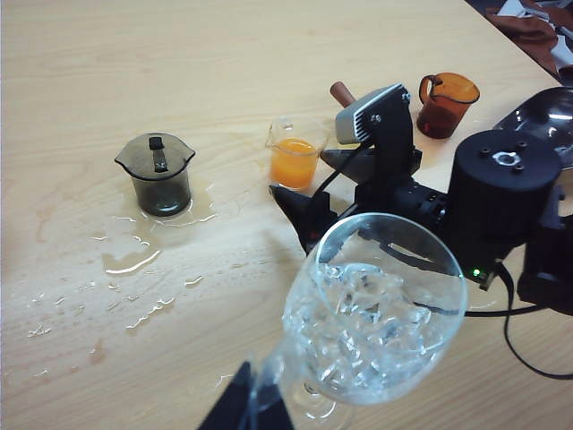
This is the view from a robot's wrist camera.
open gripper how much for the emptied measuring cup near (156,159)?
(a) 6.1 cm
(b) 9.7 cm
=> (a)
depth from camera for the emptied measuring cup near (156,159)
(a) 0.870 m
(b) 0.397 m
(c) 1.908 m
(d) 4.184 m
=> (b)
